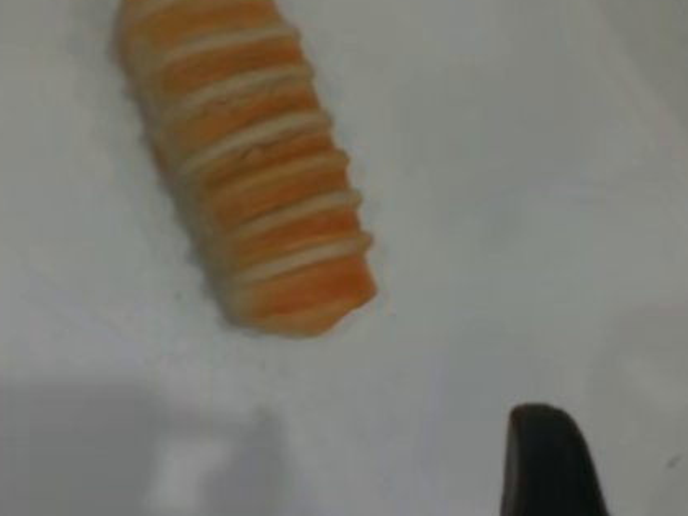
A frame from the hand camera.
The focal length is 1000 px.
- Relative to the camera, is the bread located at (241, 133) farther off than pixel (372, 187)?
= Nope
